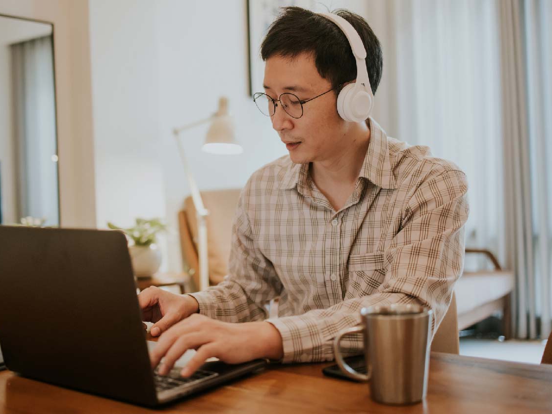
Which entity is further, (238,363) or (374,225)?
(374,225)

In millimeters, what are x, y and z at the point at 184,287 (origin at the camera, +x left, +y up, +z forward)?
(419, -371, 2962)

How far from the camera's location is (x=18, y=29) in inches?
109

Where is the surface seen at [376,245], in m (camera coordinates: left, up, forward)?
(-0.21, -0.08, 1.34)

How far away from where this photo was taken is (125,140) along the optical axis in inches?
121

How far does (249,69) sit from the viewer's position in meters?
3.82

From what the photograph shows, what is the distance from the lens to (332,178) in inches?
57.8

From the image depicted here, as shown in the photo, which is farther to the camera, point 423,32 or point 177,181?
point 423,32

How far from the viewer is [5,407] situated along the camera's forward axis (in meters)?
0.80

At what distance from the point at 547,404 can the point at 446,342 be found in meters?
0.65

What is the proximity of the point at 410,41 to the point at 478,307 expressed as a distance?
1789 millimetres

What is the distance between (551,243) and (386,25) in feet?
5.74

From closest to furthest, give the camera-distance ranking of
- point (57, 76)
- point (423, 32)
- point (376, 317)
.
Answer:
1. point (376, 317)
2. point (57, 76)
3. point (423, 32)

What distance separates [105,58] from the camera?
9.76ft

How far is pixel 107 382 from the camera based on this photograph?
2.65ft

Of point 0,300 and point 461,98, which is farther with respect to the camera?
point 461,98

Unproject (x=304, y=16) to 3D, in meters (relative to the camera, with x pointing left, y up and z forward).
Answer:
(-0.06, 0.40, 1.37)

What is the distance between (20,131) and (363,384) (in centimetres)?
234

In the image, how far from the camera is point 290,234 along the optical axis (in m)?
1.45

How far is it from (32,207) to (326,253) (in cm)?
185

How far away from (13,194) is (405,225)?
2012mm

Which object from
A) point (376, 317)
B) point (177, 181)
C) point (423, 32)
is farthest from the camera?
point (423, 32)

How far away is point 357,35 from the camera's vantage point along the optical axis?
136 centimetres
